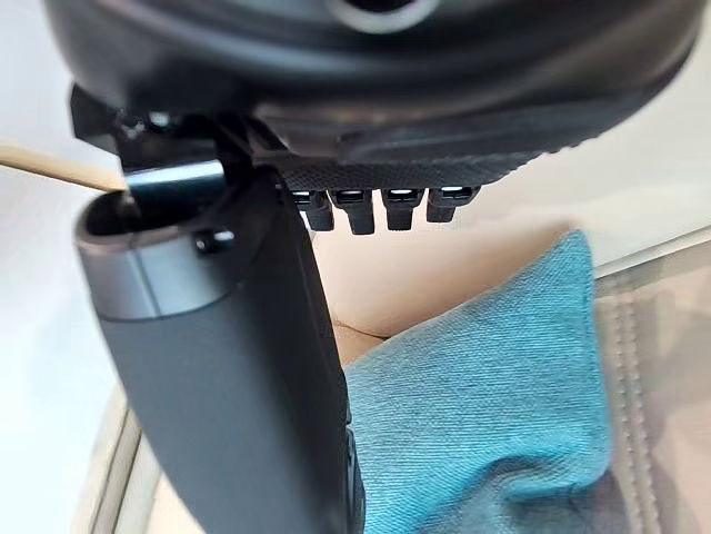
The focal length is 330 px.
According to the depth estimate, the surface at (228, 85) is 48 mm from the camera.
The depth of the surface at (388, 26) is 42 mm.
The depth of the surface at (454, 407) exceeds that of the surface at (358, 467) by 71 mm.
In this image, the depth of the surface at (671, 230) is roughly 152 mm.
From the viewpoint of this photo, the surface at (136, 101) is 48 mm away.
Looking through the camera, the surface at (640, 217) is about 155 mm away.
